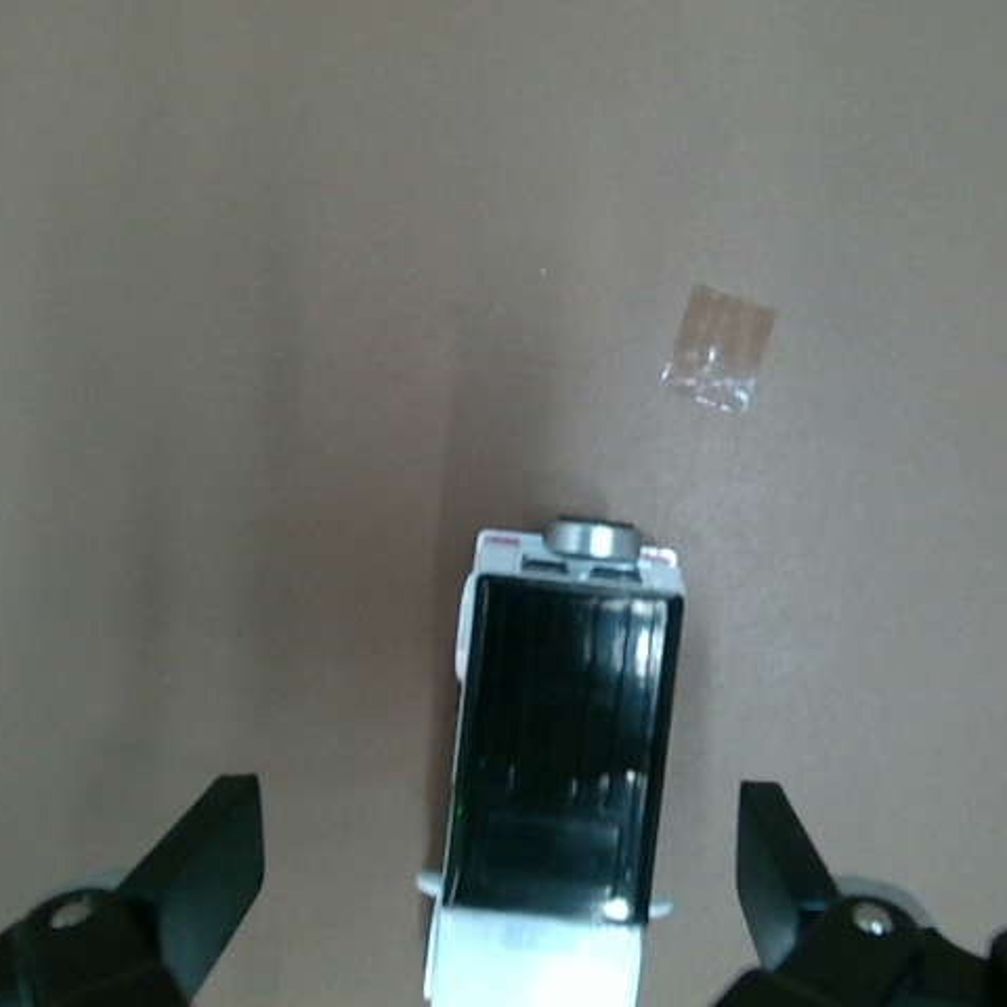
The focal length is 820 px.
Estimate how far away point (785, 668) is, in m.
0.215
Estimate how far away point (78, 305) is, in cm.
20.7
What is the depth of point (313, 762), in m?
0.211
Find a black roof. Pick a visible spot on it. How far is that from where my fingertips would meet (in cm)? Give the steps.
Where the fingertips would meet: pixel (507, 802), depth ≈ 16.4 cm
Black roof: pixel (561, 787), depth ≈ 17.0 cm
Forward = object depth - fingertip depth = 17.0 - 16.4 = 0.6 cm
Right of the fingertips ≈ 1.1 cm
Down from the fingertips ≈ -0.1 cm
Total distance = √(forward² + right² + down²) = √(0.6² + 1.1² + (-0.1)²) = 1.3 cm
